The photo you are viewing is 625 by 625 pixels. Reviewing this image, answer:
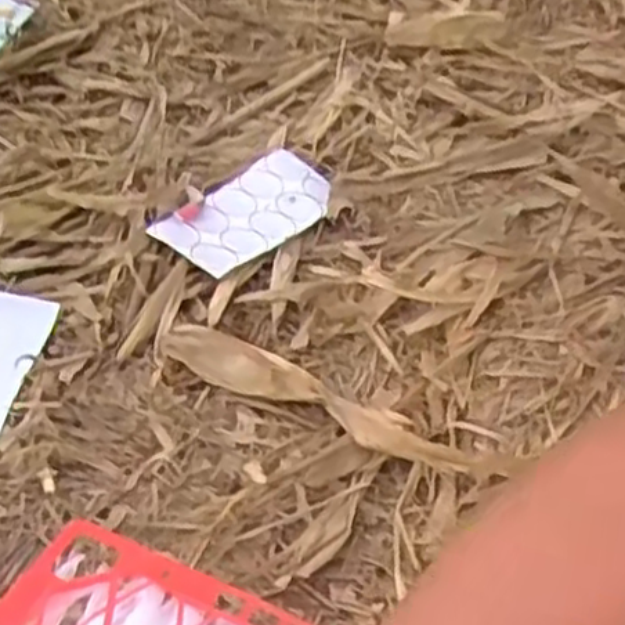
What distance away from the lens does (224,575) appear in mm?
733

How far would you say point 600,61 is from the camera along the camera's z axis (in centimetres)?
119.8

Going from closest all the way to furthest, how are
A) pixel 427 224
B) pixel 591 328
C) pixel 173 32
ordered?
pixel 591 328 < pixel 427 224 < pixel 173 32

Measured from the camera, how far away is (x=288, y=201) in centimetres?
102.1

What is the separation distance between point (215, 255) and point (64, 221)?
164 millimetres

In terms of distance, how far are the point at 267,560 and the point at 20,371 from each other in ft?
0.931

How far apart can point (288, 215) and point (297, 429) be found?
9.81 inches

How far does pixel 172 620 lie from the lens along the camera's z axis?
53.1cm

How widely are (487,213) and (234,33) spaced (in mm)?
435

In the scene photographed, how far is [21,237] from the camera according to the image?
3.244 ft

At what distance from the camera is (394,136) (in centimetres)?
109.5

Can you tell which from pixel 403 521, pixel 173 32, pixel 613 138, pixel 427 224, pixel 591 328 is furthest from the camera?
pixel 173 32

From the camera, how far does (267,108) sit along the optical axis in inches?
45.49

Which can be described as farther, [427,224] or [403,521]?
[427,224]

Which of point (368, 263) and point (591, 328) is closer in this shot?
point (591, 328)

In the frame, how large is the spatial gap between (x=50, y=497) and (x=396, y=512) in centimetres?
27.4

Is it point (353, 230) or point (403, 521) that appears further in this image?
point (353, 230)

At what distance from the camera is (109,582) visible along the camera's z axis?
548 mm

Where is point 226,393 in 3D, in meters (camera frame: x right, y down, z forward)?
(-0.076, 0.071, 0.878)

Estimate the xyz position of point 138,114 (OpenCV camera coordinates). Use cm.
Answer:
(-19.7, -22.5, 113.8)

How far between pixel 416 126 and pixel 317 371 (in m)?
0.341

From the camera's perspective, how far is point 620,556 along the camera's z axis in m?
0.327

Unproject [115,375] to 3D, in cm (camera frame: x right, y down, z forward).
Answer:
(-17.6, 5.6, 88.4)
